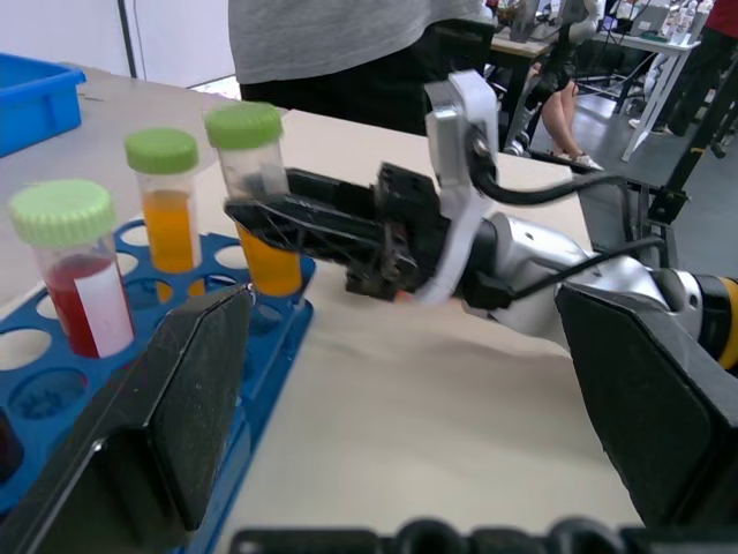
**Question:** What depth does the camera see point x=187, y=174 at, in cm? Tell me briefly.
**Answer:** 23.0 cm or so.

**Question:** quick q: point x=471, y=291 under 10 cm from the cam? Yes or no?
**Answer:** no

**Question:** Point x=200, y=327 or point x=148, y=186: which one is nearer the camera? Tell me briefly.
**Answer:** point x=200, y=327

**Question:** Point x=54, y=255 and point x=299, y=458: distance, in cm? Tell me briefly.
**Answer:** Roughly 14.1 cm in a straight line.

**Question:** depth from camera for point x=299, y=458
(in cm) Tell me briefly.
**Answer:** Depth: 22.6 cm.

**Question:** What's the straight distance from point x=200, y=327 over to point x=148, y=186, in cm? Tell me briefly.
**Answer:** Approximately 18.8 cm.

